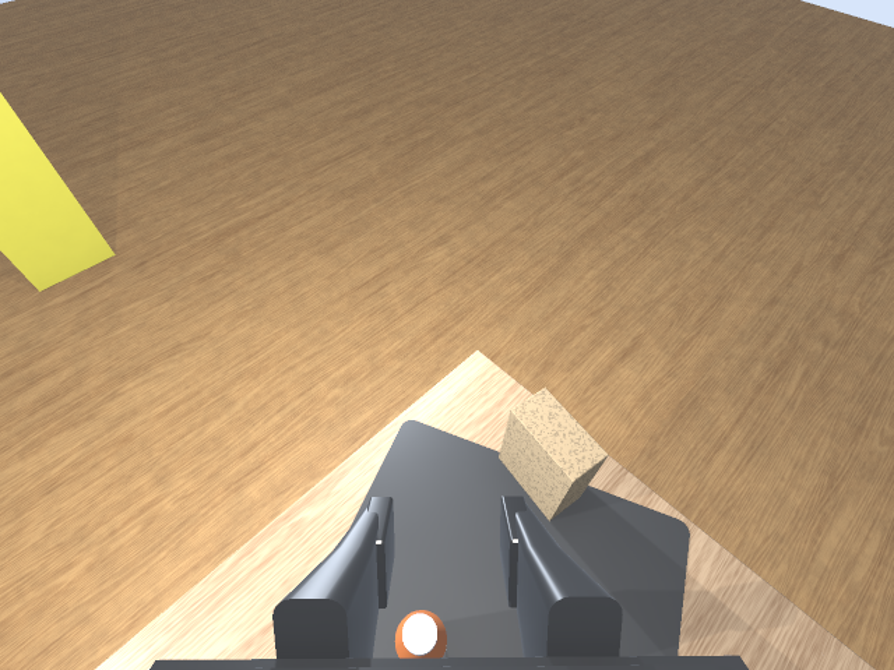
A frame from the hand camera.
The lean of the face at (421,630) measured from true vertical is 90 deg.
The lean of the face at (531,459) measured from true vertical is 0 deg.
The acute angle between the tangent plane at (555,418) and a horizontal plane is 0 deg.
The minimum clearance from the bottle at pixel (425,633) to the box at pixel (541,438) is 184 millimetres.
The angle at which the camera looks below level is 53 deg.
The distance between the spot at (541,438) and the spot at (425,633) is 223 millimetres.
